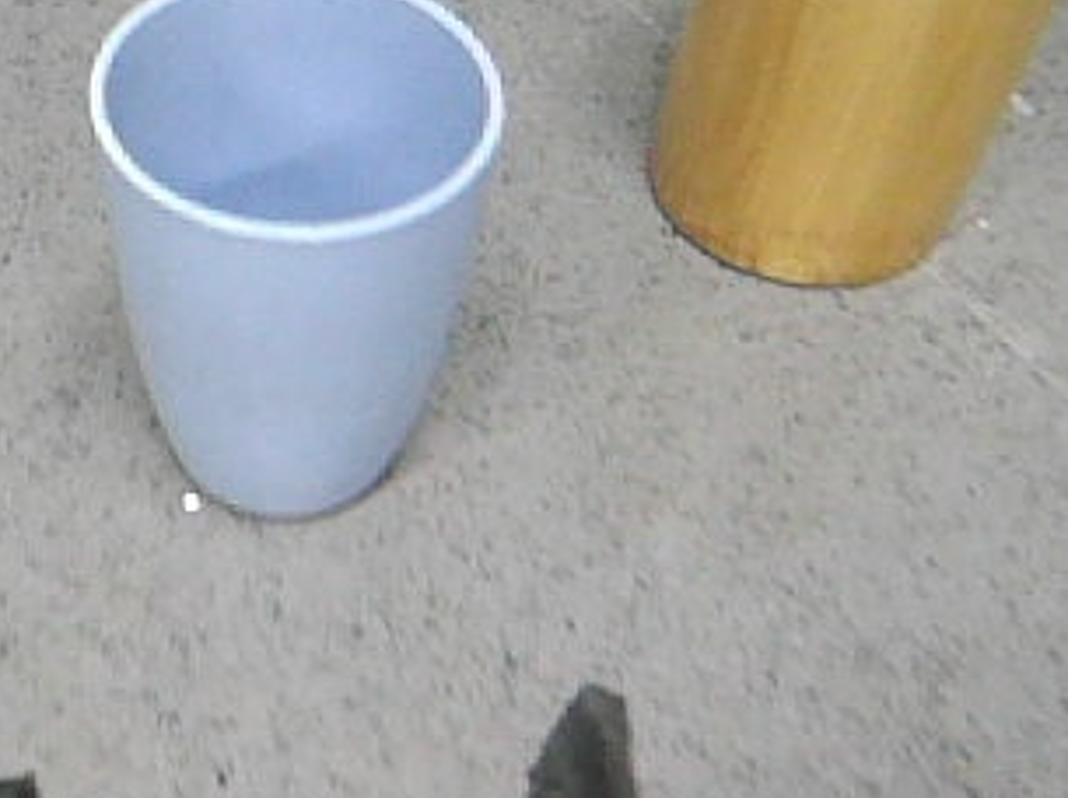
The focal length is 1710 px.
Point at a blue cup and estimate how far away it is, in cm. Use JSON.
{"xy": [295, 120], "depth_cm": 37.1}
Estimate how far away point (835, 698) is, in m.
0.374
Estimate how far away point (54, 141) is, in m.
0.471
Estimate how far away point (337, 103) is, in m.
0.365
